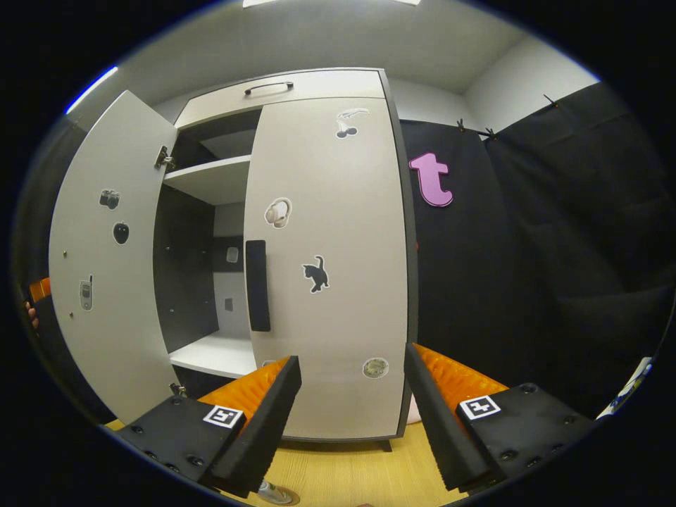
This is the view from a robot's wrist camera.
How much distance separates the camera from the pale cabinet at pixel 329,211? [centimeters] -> 31.8 centimeters
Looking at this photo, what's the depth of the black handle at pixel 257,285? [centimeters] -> 28.0 centimeters
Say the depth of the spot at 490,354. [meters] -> 0.765 meters
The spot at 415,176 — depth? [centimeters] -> 88.7 centimeters
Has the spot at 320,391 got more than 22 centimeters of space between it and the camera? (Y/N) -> Y
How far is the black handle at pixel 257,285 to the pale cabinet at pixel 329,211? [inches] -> 6.1 inches
